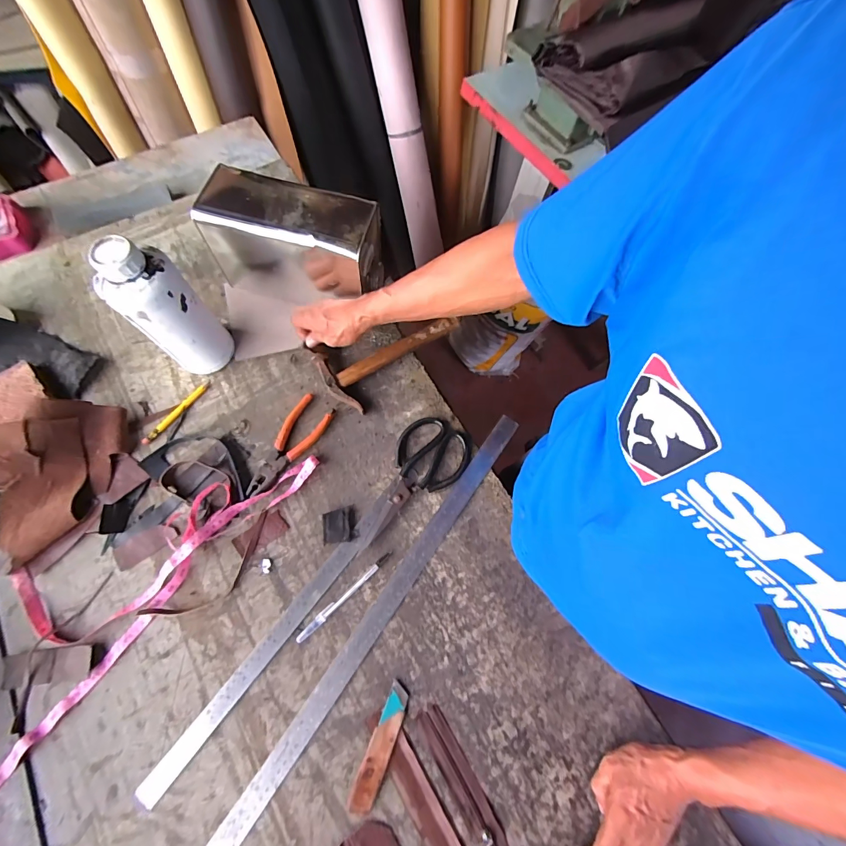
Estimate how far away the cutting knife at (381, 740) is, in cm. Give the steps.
Opposite edges: (404, 687), (355, 815)
Real size parallel to the image plane ~ 15.9 cm
Size in pixels = sqrt((404 - 355)**2 + (815 - 687)**2) = 137 px
Focal length ~ 390 px
Depth = focal length * real size / size in pixels = 390 * 15.9 / 137 = 45.3 cm
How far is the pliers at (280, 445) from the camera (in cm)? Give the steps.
Opposite edges: (328, 410), (263, 492)
Real size parallel to the image plane ~ 15.2 cm
Size in pixels = sqrt((328 - 263)**2 + (492 - 410)**2) = 105 px
Depth = focal length * real size / size in pixels = 390 * 15.2 / 105 = 56.5 cm
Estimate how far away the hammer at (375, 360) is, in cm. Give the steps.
Opposite edges: (311, 354), (459, 322)
Real size parallel to the image plane ~ 24.2 cm
Size in pixels = sqrt((459 - 311)**2 + (354 - 322)**2) = 151 px
Depth = focal length * real size / size in pixels = 390 * 24.2 / 151 = 62.5 cm
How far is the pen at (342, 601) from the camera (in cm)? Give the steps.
Opposite edges: (296, 642), (390, 552)
Real size parallel to the image plane ~ 16.8 cm
Size in pixels = sqrt((390 - 296)**2 + (642 - 552)**2) = 130 px
Depth = focal length * real size / size in pixels = 390 * 16.8 / 130 = 50.4 cm
